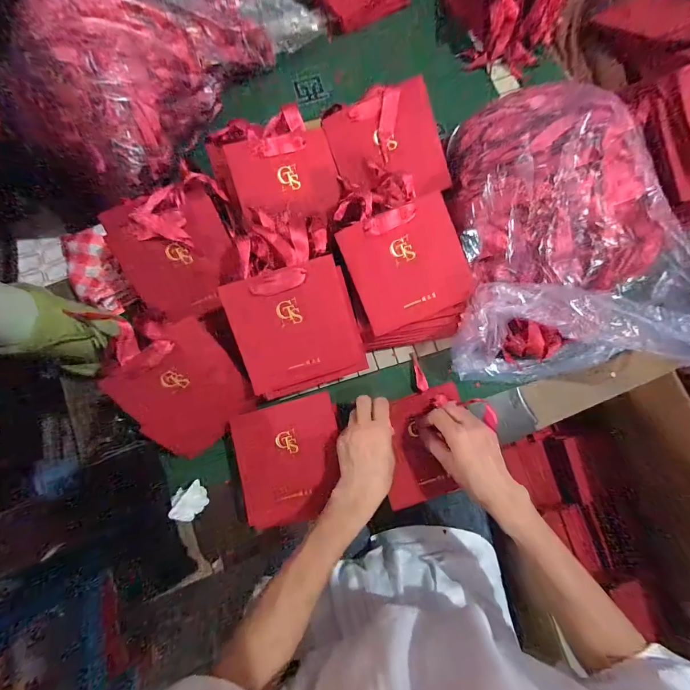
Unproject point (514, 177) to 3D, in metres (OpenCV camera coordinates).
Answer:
(0.206, -0.203, 0.401)

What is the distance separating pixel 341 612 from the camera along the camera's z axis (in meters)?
0.399

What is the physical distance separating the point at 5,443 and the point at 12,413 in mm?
34

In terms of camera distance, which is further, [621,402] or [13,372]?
[621,402]

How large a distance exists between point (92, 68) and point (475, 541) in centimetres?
85.7

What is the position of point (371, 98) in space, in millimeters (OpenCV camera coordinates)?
(34, -313, 419)

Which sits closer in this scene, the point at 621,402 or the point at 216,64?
the point at 216,64

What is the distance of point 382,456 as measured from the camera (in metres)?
0.385

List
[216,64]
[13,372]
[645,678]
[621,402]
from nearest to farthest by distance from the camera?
[645,678] → [13,372] → [216,64] → [621,402]

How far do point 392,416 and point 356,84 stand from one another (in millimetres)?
609

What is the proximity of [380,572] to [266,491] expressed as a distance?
0.654 feet

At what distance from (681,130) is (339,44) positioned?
53.5 cm

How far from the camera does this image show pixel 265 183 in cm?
43.2

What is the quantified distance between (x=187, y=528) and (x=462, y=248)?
20.56 inches

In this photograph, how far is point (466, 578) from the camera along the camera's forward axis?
1.568 feet

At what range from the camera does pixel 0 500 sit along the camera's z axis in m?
0.354

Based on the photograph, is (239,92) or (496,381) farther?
(239,92)

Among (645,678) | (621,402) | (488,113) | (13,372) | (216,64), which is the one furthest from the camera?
(621,402)

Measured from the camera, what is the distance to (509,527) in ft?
1.200

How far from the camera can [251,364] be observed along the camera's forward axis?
39.8cm

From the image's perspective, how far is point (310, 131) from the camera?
43.1cm

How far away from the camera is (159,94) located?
48.5 centimetres

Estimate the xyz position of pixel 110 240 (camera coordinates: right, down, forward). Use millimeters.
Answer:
(-296, -132, 418)
